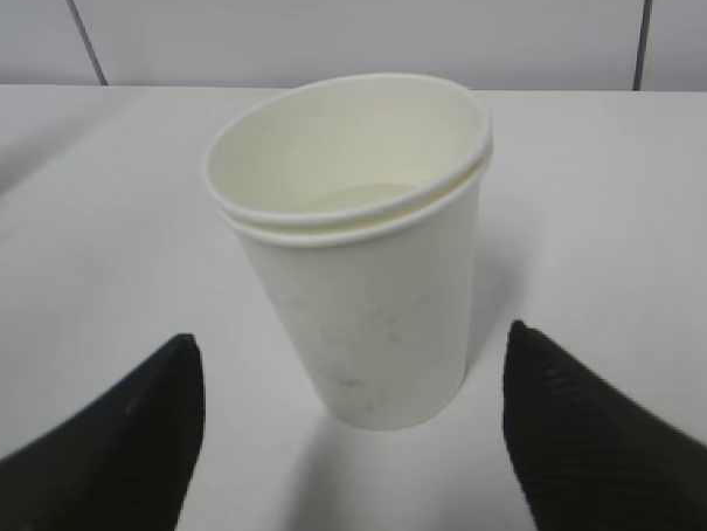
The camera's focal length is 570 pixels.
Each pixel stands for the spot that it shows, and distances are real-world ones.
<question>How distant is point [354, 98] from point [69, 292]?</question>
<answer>roughly 169 millimetres</answer>
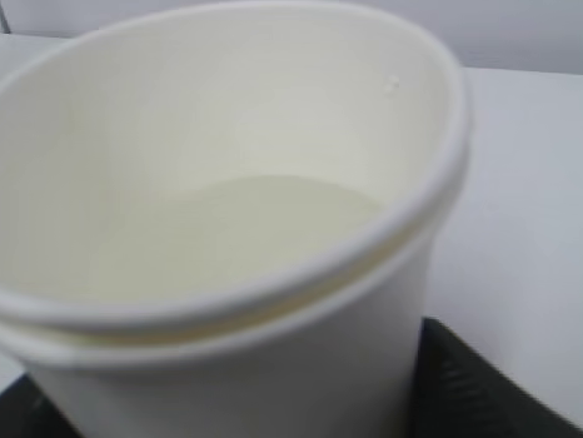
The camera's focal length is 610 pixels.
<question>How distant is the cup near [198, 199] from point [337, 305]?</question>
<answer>roughly 67 millimetres</answer>
